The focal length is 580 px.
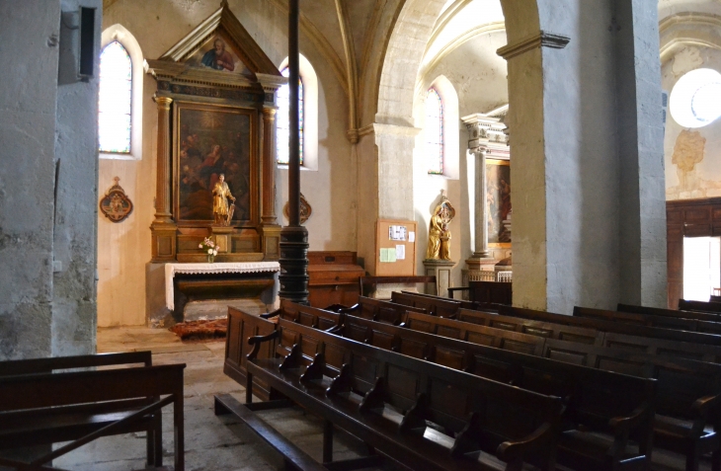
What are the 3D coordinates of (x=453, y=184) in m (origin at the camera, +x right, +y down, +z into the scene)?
(2.39, -1.31, 14.87)

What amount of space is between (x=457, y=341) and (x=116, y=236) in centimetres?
878

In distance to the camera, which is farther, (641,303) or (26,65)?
(641,303)

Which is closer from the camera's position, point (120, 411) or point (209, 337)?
point (120, 411)

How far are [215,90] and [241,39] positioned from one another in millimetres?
1148

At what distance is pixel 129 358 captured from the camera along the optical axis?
12.4 feet

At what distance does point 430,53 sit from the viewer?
46.1 feet

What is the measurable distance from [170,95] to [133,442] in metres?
8.13

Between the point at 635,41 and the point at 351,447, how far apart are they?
574 centimetres

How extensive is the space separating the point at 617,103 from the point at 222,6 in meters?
7.67

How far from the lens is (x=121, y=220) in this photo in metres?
11.0

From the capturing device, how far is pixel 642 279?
671 cm

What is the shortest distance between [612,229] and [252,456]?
500 centimetres

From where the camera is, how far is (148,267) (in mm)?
10891

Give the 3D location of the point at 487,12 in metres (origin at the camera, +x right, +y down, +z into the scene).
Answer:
(3.01, -5.29, 13.78)

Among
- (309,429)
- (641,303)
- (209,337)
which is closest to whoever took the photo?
(309,429)

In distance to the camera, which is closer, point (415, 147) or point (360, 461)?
point (360, 461)

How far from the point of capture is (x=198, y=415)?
5168mm

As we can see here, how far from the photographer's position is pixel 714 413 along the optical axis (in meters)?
3.18

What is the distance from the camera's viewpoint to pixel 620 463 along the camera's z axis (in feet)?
8.55

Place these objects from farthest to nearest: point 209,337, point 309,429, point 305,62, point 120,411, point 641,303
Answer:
point 305,62 > point 209,337 > point 641,303 > point 309,429 > point 120,411

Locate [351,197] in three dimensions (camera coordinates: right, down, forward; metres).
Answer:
(-0.21, -0.85, 13.14)

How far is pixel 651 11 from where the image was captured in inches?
280
